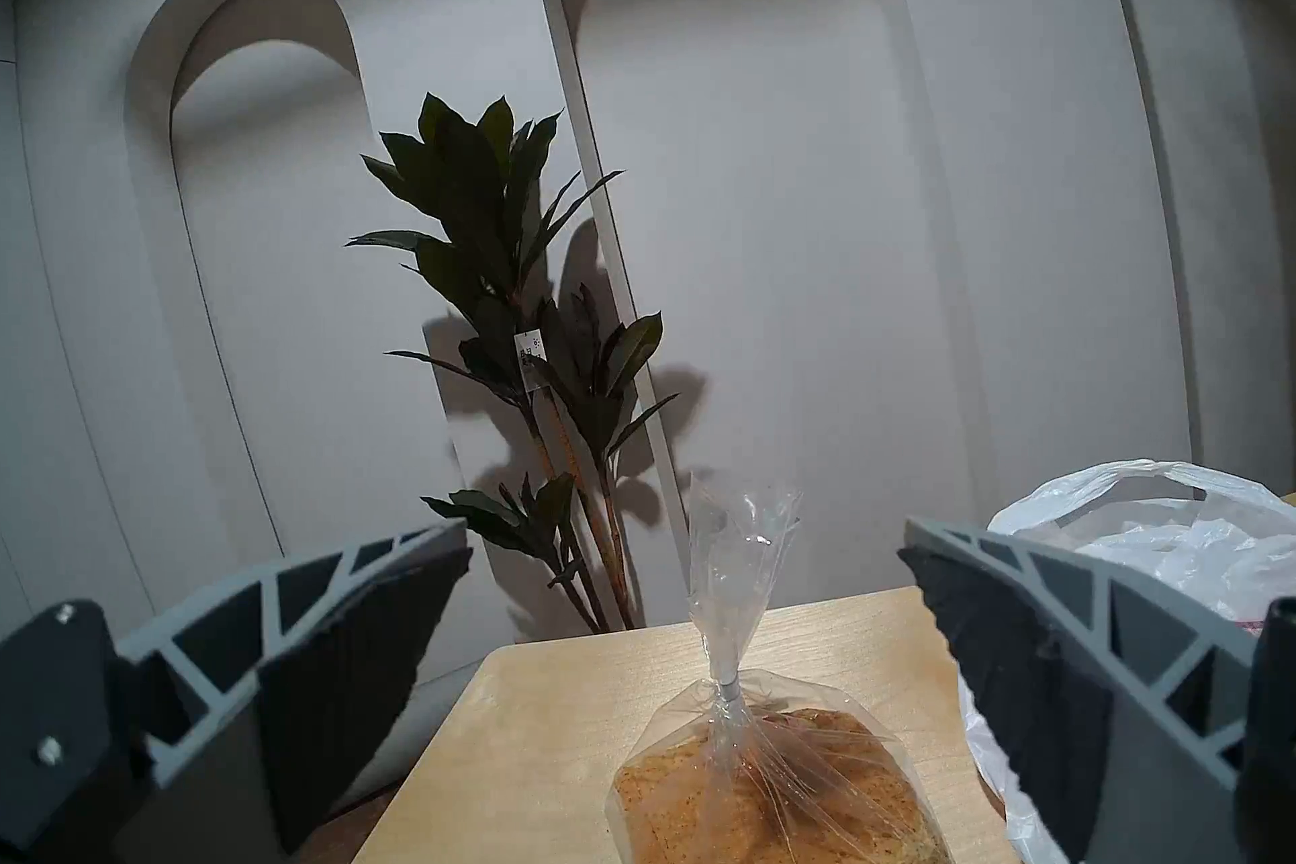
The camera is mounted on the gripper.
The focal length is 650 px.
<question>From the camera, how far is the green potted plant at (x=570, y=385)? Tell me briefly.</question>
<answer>Close to 1465 millimetres.</answer>
